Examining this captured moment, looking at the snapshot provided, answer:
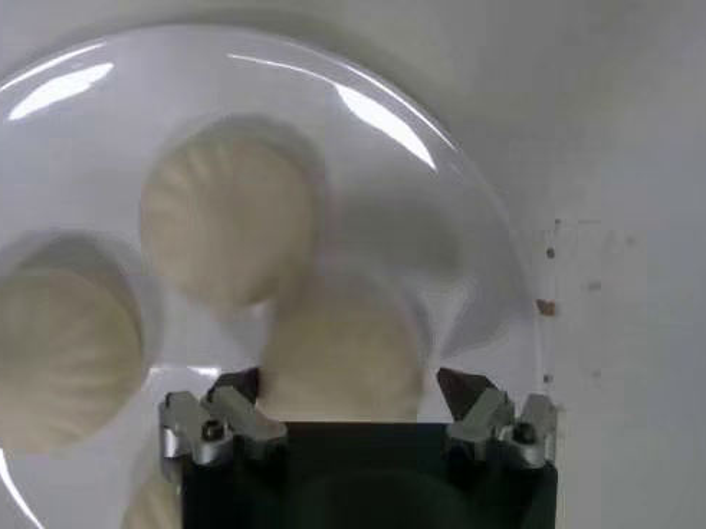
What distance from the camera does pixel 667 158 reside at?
266 mm

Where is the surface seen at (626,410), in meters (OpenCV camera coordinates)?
(0.147, 0.079, 0.259)

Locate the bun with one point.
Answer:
(340,360)

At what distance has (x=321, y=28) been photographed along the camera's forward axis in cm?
23.8

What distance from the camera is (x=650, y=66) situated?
264 mm

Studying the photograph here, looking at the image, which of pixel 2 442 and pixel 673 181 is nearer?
pixel 2 442

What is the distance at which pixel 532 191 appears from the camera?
254 millimetres

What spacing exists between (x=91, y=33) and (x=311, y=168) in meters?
0.126

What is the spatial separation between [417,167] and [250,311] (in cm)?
10.7

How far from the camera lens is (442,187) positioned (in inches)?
9.07

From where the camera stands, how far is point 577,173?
0.846 feet

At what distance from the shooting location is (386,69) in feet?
0.796

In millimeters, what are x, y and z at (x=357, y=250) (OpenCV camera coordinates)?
(2, -7, 236)

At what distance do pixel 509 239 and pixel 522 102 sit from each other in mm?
75

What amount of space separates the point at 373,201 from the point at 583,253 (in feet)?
0.392

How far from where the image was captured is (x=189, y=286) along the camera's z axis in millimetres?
215

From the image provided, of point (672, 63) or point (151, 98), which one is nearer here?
point (151, 98)

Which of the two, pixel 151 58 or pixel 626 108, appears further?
pixel 626 108
